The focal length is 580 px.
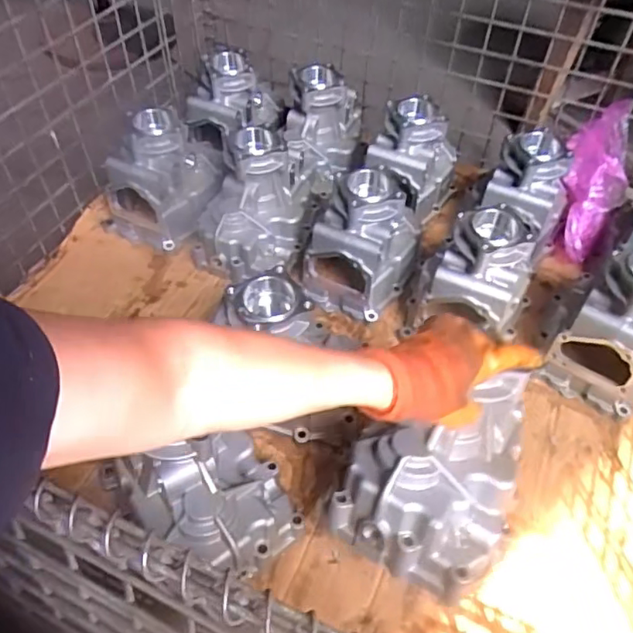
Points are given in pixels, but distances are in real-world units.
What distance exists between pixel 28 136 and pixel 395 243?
59.7 centimetres

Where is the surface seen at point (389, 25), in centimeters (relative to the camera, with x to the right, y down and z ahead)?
(14.5, -57.9, 114.4)

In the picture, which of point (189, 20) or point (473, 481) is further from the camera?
point (189, 20)

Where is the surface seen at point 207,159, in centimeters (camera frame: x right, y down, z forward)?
(-20.5, -29.5, 107.9)

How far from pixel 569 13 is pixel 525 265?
1.440 ft

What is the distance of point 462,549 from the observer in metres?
0.565

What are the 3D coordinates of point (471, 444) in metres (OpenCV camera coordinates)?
(0.164, 0.135, 0.608)

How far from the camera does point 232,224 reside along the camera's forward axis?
0.960 metres

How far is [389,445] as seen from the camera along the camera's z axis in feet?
1.938

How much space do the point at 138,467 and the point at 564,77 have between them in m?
0.957

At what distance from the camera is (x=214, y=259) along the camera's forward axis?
0.975m

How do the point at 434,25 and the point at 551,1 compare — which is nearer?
the point at 551,1

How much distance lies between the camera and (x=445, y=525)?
0.555 metres

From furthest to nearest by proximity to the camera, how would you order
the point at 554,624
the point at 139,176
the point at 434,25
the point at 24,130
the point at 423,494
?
the point at 434,25, the point at 139,176, the point at 24,130, the point at 554,624, the point at 423,494

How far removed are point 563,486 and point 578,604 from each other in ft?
0.482

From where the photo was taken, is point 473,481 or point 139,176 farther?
point 139,176

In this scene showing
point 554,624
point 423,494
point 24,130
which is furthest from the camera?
point 24,130

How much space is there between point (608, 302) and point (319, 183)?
1.882ft

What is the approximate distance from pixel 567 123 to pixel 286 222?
1.859 ft

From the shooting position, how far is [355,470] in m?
0.583

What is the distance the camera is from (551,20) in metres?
0.977

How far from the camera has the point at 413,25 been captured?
1106mm

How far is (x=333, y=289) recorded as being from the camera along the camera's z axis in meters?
0.951
